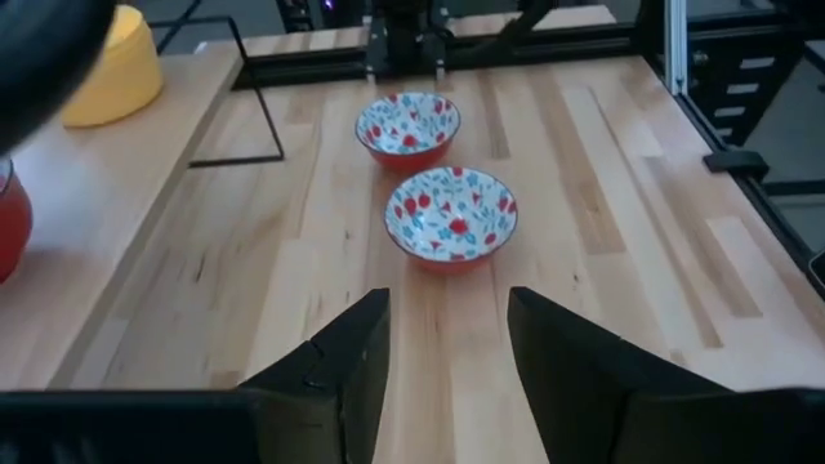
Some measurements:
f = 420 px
the yellow mini bowl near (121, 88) left-right relation to gripper: Left.
Up/down (gripper camera) from the gripper axis to the yellow mini bowl: Up.
the yellow mini bowl depth: 13.6in.
